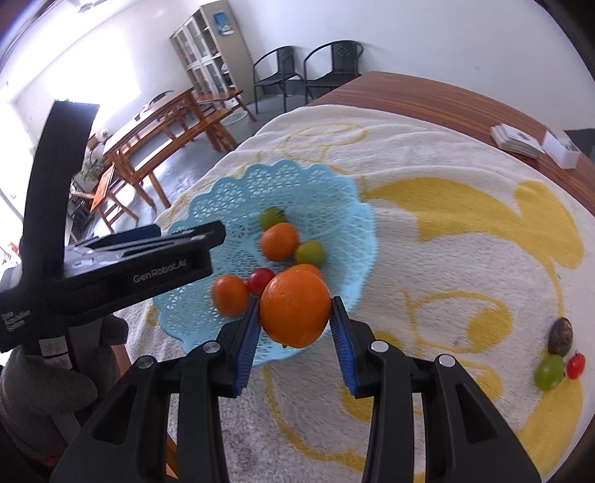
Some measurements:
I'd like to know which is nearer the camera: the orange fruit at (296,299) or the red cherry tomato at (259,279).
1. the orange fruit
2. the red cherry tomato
1
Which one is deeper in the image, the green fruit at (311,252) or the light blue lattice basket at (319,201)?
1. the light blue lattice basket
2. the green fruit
1
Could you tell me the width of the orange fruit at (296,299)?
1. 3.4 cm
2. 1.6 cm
1
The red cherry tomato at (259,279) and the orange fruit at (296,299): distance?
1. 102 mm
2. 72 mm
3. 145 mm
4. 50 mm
1
